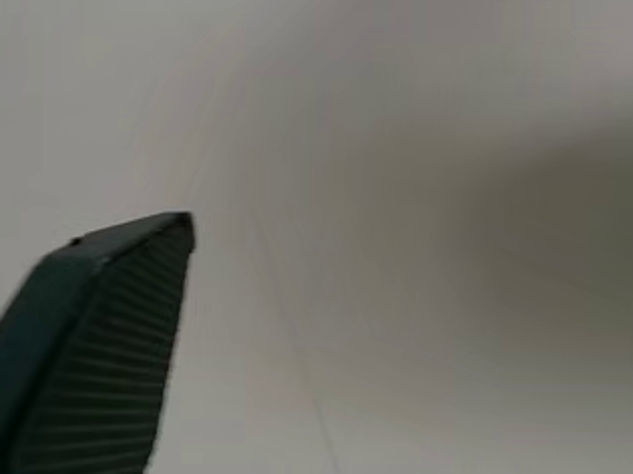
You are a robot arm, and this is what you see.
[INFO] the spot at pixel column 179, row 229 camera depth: 10.1 cm
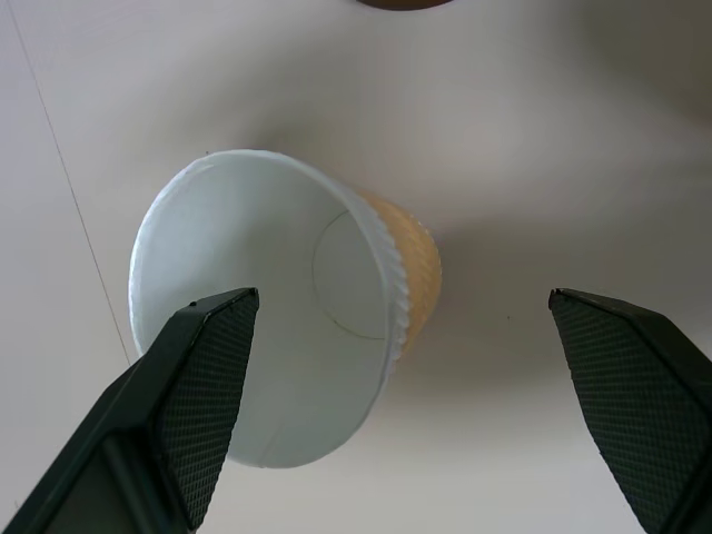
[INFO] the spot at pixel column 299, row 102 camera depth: 18.6 cm
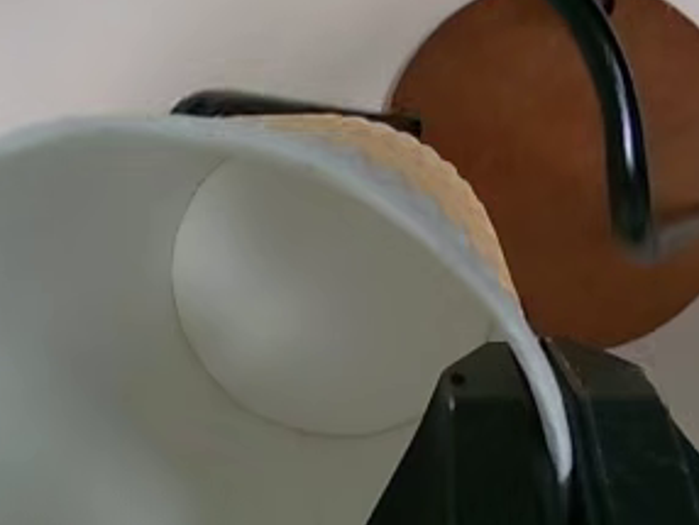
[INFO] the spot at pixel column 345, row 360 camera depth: 15.4 cm
